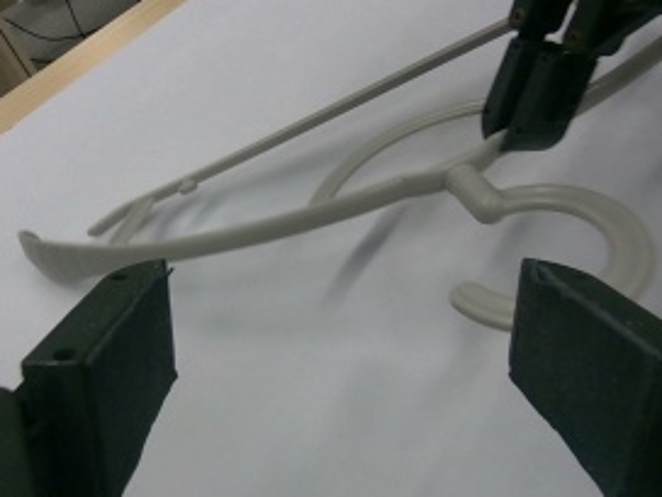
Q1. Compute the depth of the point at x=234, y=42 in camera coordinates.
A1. I'd say 40.5 cm.

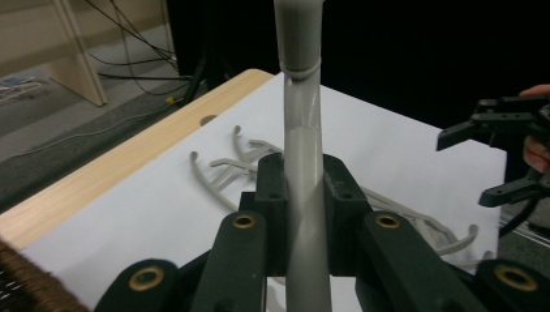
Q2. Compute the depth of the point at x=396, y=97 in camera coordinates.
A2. I'd say 100.5 cm.

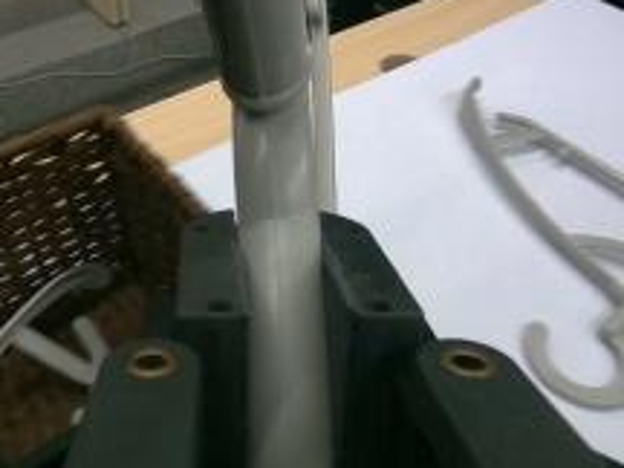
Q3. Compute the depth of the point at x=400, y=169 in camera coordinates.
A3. I'd say 48.4 cm.

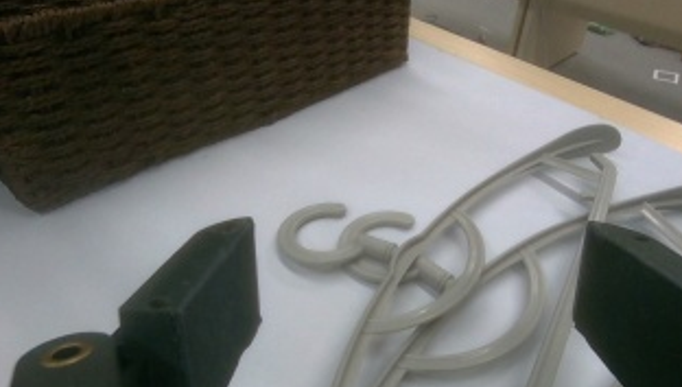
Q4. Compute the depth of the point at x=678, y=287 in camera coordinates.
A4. I'd say 6.9 cm.

